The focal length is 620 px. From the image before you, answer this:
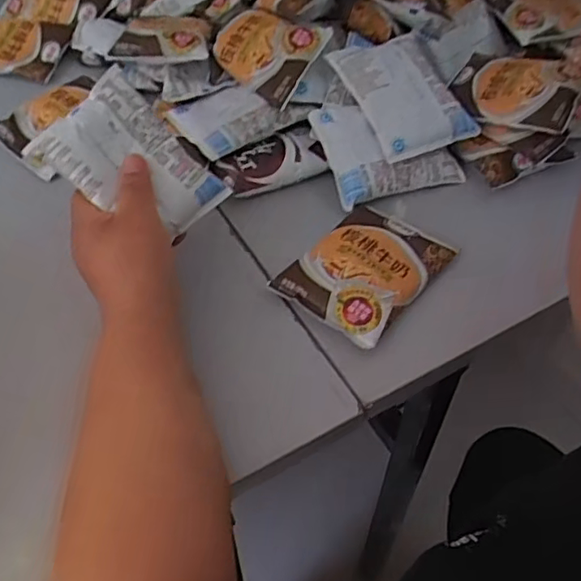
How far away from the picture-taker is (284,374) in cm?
70.2

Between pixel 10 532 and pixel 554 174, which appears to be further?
pixel 554 174

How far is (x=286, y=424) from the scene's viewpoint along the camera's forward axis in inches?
28.64

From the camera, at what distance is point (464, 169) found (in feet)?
1.887

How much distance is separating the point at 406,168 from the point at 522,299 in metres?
0.153

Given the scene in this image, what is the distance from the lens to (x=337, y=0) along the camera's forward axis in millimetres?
619

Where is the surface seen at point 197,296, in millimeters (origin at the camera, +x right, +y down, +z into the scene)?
(-92, 6, 612)

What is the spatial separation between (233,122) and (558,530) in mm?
421

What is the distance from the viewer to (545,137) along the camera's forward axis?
0.544m

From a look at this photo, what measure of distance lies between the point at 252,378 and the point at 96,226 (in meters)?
0.317

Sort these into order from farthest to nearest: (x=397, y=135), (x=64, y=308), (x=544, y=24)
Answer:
(x=544, y=24) > (x=397, y=135) > (x=64, y=308)

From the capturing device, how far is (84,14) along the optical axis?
2.374 feet

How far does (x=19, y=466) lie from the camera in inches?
16.16

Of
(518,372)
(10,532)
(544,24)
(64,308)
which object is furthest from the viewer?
(518,372)

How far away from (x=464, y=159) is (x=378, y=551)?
0.679 meters

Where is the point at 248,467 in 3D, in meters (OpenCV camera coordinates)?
(-0.049, 0.209, 0.729)

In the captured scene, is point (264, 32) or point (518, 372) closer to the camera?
point (264, 32)

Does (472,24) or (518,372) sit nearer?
(472,24)

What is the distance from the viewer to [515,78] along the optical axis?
57.4cm

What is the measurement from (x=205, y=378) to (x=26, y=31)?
440mm

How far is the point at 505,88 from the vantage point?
57.2cm

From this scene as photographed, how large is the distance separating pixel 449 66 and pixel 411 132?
12.7 centimetres

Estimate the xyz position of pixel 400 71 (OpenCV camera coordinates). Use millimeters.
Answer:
(99, -197, 556)
